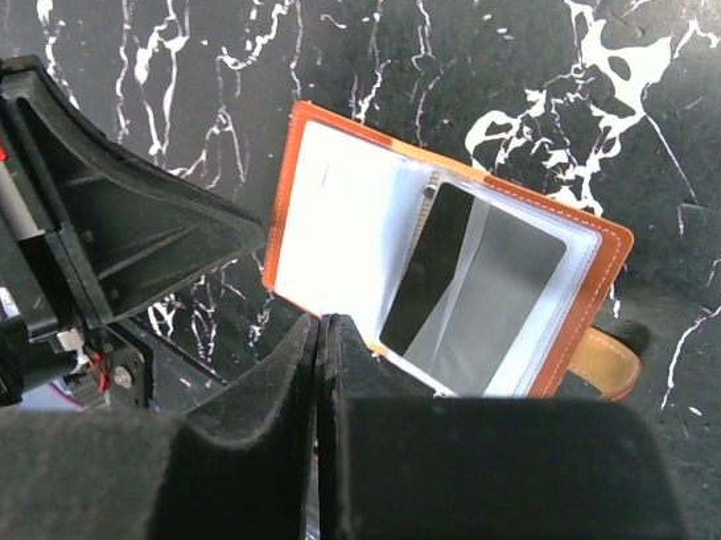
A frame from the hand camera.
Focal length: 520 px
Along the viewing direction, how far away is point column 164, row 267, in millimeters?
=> 230 millimeters
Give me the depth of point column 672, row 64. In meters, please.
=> 0.163 meters
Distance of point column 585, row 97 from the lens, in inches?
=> 7.1 inches
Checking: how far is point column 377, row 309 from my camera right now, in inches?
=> 9.6 inches
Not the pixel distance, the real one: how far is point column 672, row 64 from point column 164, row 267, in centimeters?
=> 20.8 centimeters
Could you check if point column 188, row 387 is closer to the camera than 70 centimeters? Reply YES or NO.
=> YES
